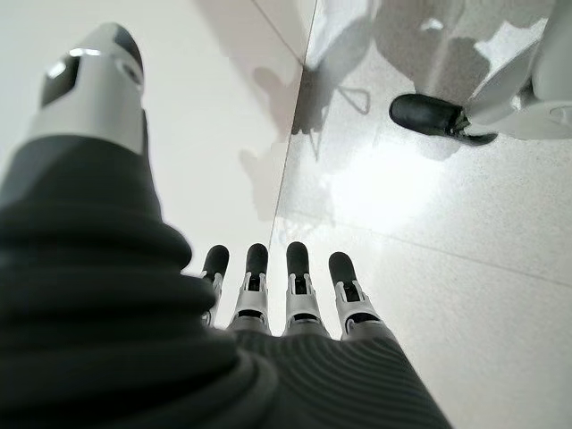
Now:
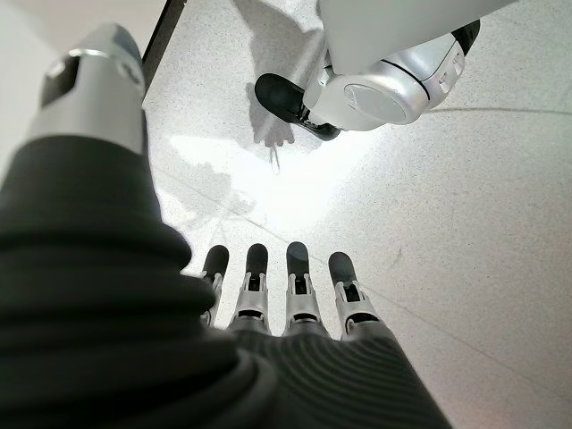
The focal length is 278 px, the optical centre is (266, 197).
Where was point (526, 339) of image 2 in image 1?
out of view
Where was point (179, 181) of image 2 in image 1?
[332, 221]
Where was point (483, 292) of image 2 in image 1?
out of view
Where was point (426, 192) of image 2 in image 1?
out of view
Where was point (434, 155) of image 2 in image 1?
out of view
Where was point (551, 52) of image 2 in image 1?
out of view
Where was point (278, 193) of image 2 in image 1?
[439, 208]
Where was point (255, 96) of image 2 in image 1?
[388, 123]
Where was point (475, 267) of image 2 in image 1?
out of view
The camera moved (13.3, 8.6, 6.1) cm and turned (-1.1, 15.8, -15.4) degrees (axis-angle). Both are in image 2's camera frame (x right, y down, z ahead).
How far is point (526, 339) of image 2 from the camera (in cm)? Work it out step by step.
Same point in image 1: out of view, so can't triangulate
Depth ≈ 58.7 cm
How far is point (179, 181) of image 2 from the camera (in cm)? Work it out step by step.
Same point in image 1: (332, 221)
Lens distortion: small
Without the rotation = (332, 221) rotated by (1.1, -15.8, 15.4) degrees = (247, 221)
Disparity in x = 247 − 179 = 68 px
Pixels from centre = 247 − 266 = -19 px
Depth = (focal length × move right − pixels from centre × move ahead) ÷ disparity = (278 × 13.3 − (-19) × 6.1) ÷ 68 = (3697.4 − (-115.9)) ÷ 68 = 3813.3 ÷ 68 = 56.1 cm
